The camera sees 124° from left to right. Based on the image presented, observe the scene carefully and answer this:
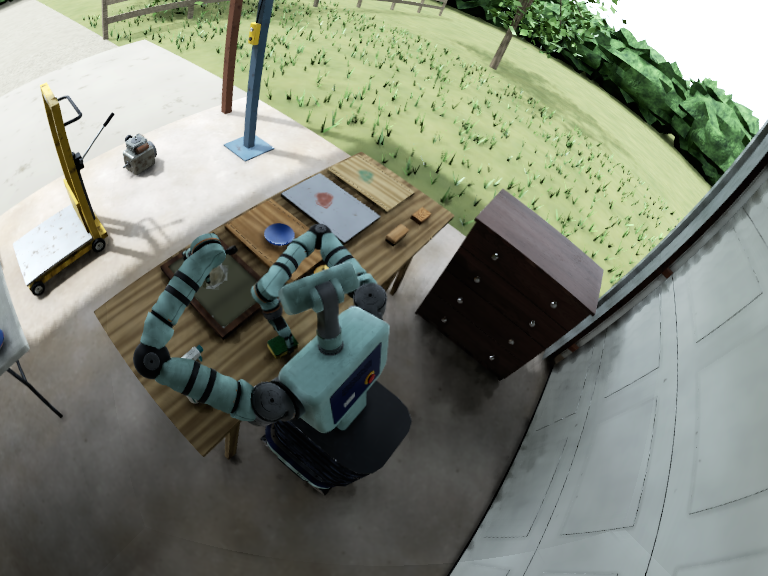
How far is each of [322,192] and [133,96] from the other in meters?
3.58

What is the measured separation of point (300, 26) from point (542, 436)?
8271 millimetres

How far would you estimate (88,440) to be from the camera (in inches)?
51.49

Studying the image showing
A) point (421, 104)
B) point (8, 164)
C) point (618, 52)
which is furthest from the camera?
point (618, 52)

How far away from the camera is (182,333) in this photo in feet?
3.64

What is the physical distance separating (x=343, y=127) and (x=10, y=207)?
360.6 centimetres

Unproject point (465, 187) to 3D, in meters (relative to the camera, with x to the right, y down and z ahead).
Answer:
(0.892, -1.100, 3.695)

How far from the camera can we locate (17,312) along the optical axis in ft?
4.80

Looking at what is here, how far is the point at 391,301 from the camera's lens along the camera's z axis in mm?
2460

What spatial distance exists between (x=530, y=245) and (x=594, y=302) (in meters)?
0.46

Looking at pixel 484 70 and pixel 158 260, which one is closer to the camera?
pixel 158 260

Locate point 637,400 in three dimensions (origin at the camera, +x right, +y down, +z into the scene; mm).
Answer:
(1147, 509, 1258)

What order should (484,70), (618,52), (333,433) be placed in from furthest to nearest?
(618,52) → (484,70) → (333,433)

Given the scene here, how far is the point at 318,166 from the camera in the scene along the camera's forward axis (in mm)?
3117

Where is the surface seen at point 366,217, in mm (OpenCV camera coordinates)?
(-85, -342, 1690)

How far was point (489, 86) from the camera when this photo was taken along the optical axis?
6719 mm

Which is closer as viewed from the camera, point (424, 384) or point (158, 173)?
point (424, 384)

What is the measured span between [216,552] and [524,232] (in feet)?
7.53

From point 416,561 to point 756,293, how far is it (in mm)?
2032

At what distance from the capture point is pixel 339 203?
5.557 feet

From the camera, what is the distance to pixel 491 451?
6.565 feet

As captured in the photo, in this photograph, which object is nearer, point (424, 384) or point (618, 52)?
point (424, 384)

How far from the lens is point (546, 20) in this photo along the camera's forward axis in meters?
6.74
